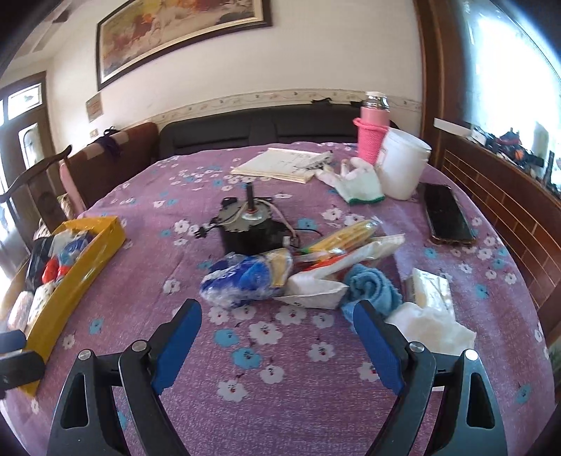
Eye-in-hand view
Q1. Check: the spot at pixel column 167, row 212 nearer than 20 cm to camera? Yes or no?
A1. No.

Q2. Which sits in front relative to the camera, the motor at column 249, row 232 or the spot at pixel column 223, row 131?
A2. motor at column 249, row 232

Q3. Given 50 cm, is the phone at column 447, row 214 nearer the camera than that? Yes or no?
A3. Yes.

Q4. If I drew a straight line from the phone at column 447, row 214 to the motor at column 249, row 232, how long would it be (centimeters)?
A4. 29.6

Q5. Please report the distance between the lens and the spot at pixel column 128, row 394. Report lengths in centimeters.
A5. 4.2

